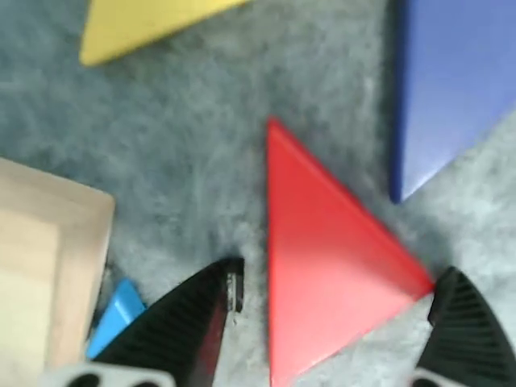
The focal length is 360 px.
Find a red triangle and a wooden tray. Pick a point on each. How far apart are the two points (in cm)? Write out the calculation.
Red triangle: pixel (322, 267), depth ≈ 10.6 cm
Wooden tray: pixel (48, 267), depth ≈ 11.6 cm
Gap in the image plane ≈ 8.6 cm
Depth gap = 11.6 − 10.6 = 1.0 cm
Straight-line distance = √(gap in the image plane² + depth gap²) = √(8.6² + 1.0²) = 8.7 cm
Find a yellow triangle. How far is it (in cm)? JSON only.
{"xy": [146, 24], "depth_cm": 7.7}
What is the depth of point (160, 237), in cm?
11.2
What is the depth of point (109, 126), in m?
0.10
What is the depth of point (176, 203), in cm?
10.6
